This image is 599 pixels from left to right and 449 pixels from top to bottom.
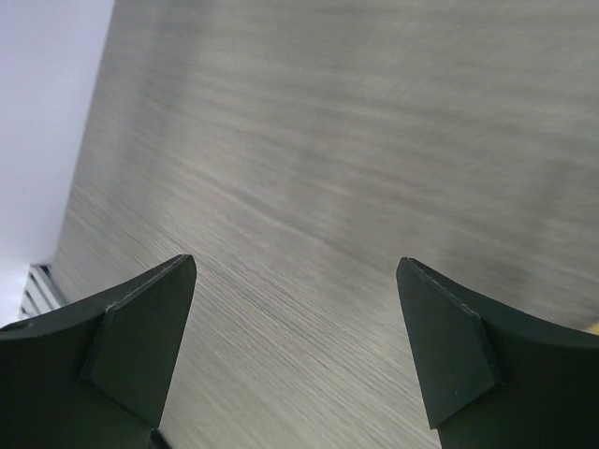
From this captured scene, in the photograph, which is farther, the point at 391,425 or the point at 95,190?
the point at 95,190

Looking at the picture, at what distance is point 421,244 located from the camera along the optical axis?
19.5 centimetres

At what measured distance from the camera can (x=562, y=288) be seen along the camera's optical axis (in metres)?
0.16

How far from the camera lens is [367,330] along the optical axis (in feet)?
0.69

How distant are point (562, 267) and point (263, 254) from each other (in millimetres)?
176

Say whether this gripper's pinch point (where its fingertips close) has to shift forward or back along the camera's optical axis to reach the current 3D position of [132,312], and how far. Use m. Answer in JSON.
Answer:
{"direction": "back", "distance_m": 0.054}

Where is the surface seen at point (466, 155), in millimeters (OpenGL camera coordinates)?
(83, 34, -184)

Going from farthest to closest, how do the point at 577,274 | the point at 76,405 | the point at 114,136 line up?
the point at 114,136
the point at 577,274
the point at 76,405

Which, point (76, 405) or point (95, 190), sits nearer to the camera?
point (76, 405)

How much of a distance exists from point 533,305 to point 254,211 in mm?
182

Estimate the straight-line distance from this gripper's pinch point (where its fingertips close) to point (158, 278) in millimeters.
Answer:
54

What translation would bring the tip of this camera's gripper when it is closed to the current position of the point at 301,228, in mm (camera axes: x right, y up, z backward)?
(3, 15, -94)

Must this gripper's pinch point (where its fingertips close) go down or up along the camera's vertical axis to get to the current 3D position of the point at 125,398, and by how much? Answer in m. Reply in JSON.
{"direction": "down", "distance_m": 0.027}

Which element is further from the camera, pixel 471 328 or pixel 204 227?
pixel 204 227

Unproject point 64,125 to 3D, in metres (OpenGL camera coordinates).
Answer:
(-0.315, 0.131, -0.482)

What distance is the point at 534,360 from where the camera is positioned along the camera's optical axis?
0.207ft

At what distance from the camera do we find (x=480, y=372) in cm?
8.2

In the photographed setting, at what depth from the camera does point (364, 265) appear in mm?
214

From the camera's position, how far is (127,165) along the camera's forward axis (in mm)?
390

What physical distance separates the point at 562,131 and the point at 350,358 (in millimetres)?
158

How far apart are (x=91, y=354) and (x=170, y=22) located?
14.58 inches

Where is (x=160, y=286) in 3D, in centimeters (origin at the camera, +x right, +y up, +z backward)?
(-4.4, -2.0, -11.5)

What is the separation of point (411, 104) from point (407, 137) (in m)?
0.02

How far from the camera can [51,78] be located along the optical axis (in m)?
0.45

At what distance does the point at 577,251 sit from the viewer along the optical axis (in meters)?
0.15

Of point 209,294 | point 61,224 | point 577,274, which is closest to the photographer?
point 577,274
